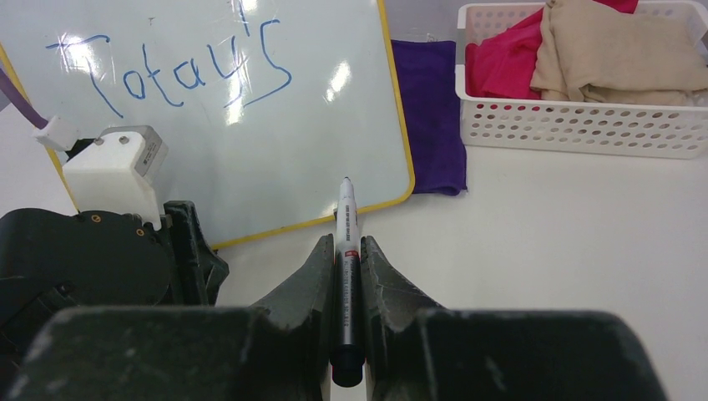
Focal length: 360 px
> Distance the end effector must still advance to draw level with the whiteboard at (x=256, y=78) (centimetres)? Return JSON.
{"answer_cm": 22.8}
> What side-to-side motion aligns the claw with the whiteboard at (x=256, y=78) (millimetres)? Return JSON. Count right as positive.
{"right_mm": -90}
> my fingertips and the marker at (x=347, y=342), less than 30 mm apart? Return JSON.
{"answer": false}
